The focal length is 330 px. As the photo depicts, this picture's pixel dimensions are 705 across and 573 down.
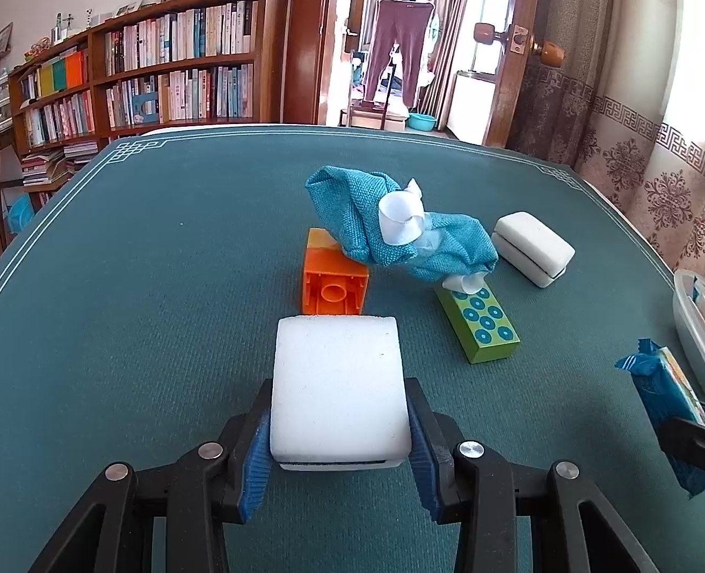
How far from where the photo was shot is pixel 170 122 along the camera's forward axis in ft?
3.461

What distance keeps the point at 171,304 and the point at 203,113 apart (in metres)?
1.201

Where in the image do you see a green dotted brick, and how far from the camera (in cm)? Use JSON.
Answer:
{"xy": [481, 323], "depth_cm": 16.9}

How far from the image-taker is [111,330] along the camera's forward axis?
0.152 metres

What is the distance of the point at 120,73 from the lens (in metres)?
0.888

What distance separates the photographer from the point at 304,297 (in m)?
0.170

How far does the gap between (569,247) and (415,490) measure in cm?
21.6

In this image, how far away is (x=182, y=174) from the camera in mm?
292

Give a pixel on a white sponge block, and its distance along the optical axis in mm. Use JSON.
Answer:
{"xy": [339, 379], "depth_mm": 104}

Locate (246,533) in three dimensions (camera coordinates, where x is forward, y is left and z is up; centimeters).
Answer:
(9.4, 4.0, -9.2)

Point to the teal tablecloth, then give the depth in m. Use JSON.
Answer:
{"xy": [153, 299], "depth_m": 0.173}

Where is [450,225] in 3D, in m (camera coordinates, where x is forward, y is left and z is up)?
(0.175, -0.054, 0.034)

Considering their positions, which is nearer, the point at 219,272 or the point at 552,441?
the point at 552,441

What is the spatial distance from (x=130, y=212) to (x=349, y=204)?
0.714ft

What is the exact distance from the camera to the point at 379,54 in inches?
80.17

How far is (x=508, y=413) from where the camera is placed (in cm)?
14.6

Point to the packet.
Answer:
[663,400]

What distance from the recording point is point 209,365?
0.486 ft

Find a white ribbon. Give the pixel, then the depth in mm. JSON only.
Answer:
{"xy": [401, 220], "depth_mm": 121}

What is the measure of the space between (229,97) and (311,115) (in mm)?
341

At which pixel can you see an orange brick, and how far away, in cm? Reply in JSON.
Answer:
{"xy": [333, 286], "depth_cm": 16.9}

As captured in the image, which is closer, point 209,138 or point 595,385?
point 595,385

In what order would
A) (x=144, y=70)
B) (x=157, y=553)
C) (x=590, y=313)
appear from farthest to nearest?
(x=144, y=70) → (x=590, y=313) → (x=157, y=553)
